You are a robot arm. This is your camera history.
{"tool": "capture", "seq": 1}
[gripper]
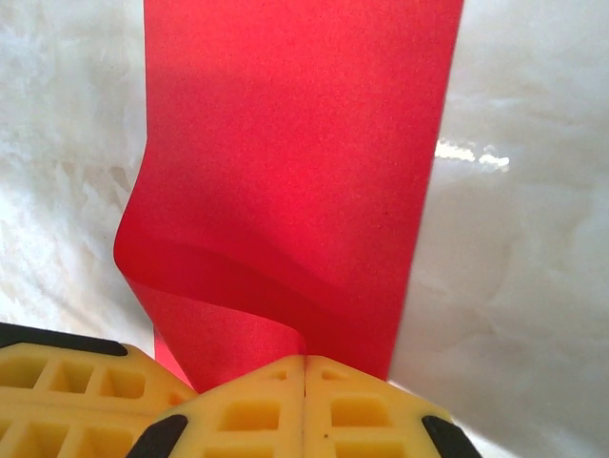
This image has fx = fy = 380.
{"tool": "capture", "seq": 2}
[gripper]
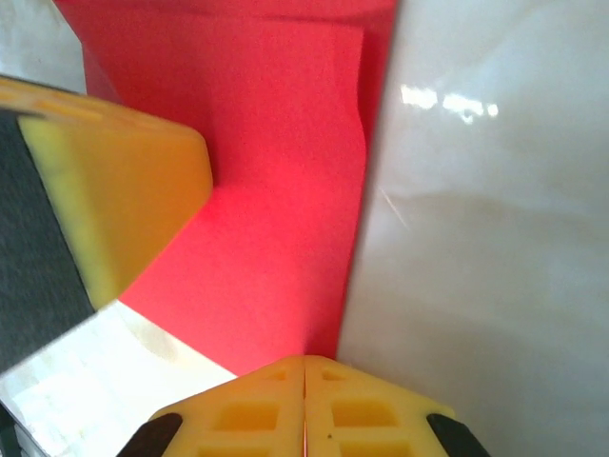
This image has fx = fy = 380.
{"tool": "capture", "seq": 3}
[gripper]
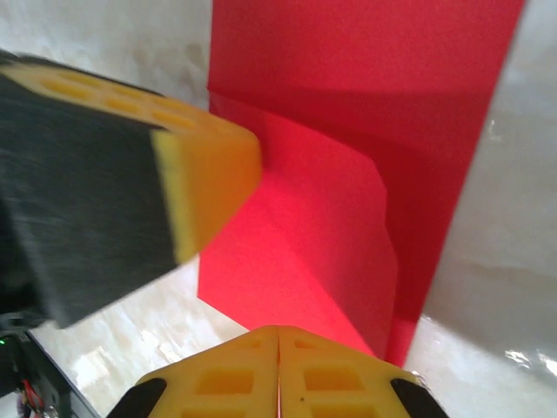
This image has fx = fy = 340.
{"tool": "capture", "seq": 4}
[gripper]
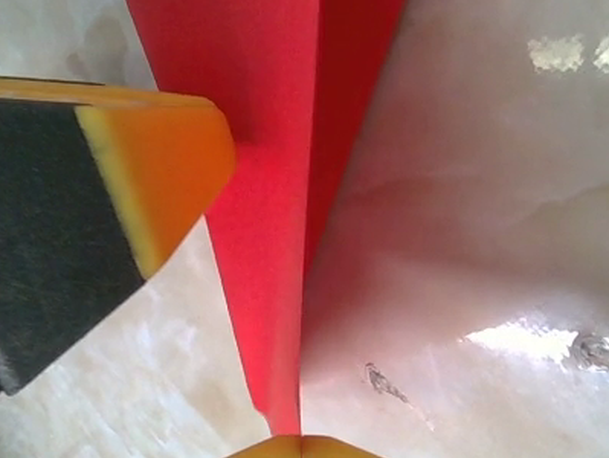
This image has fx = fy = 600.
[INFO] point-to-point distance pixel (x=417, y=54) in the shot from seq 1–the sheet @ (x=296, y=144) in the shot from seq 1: 34 millimetres
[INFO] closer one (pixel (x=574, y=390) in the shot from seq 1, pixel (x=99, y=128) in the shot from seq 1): pixel (x=574, y=390) in the shot from seq 1
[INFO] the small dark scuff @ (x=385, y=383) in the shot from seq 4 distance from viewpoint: 139 millimetres
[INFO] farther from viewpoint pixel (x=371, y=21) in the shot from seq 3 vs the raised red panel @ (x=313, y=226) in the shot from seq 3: the raised red panel @ (x=313, y=226) in the shot from seq 3
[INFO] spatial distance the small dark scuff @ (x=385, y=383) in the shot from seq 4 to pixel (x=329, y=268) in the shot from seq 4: 30 millimetres
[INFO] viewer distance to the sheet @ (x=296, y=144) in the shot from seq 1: 95 millimetres
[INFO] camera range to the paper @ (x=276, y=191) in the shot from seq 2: 86 millimetres
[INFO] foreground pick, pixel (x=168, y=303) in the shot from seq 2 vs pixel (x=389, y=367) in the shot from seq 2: pixel (x=389, y=367) in the shot from seq 2
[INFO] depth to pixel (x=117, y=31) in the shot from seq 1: 123 millimetres
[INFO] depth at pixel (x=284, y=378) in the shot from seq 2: 79 millimetres
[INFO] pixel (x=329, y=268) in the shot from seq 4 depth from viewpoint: 142 millimetres
